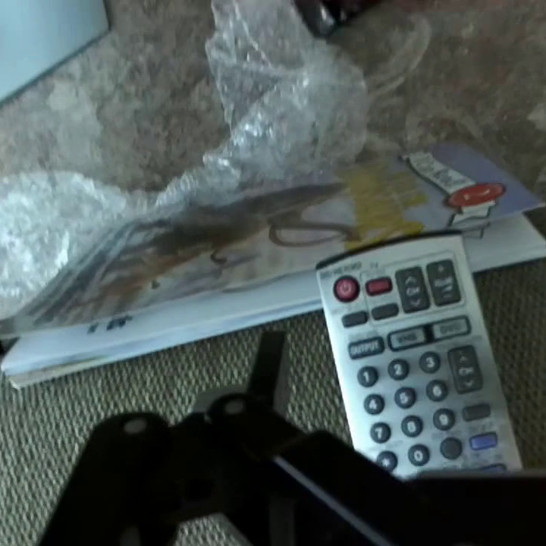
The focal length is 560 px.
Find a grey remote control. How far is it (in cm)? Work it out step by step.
Location: (404, 317)
Edge pixels: (340, 383), (490, 346)
Size in pixels = √((490 - 340)² + (383 - 346)²) = 154 px
True size ≈ 5.0 cm
Depth = focal length × true size / size in pixels = 560 × 5.0 / 154 = 18.2 cm
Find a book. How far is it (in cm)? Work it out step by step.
Location: (199, 274)
Edge pixels: (8, 319), (528, 190)
Size in pixels = √((528 - 8)² + (319 - 190)²) = 536 px
True size ≈ 23.5 cm
Depth = focal length × true size / size in pixels = 560 × 23.5 / 536 = 24.6 cm
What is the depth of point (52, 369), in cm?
23.8
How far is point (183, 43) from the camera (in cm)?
38.5
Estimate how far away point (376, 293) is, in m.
0.184
